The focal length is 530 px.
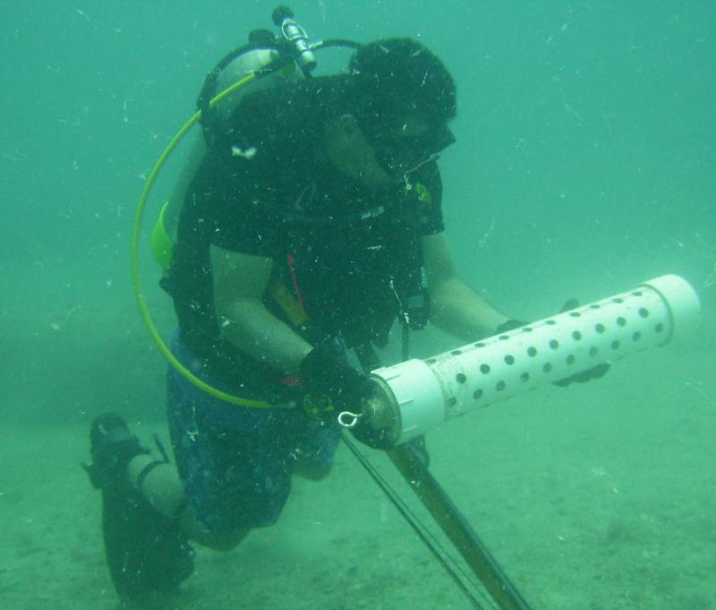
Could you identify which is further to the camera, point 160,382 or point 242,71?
point 160,382

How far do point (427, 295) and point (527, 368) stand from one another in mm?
857

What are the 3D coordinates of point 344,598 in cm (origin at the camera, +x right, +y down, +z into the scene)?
(-9, 184, 335)

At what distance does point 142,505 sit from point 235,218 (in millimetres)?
2505

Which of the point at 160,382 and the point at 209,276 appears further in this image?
the point at 160,382

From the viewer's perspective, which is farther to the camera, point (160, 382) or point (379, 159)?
point (160, 382)

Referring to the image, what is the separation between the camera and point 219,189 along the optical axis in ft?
7.16

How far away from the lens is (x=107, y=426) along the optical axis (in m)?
4.12

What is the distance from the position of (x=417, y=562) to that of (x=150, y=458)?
2.03 metres

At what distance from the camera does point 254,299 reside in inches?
88.7

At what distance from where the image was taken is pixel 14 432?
7.16 metres

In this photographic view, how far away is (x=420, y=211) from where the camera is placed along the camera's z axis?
8.24 feet

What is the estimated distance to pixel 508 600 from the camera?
183 cm

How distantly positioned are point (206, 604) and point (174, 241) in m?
2.36

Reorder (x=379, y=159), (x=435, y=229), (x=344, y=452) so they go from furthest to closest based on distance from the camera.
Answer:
(x=344, y=452) → (x=435, y=229) → (x=379, y=159)

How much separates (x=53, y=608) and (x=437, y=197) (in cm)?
359

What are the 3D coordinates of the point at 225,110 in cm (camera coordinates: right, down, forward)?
(-59, -86, 237)

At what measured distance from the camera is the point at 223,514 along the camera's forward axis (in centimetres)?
311

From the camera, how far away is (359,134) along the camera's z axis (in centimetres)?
216

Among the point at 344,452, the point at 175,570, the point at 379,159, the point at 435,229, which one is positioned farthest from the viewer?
the point at 344,452

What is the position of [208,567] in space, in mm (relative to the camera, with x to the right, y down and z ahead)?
(-1108, 1954, 3975)

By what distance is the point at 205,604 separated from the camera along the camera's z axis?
11.3 ft

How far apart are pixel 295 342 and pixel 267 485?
1.41 m
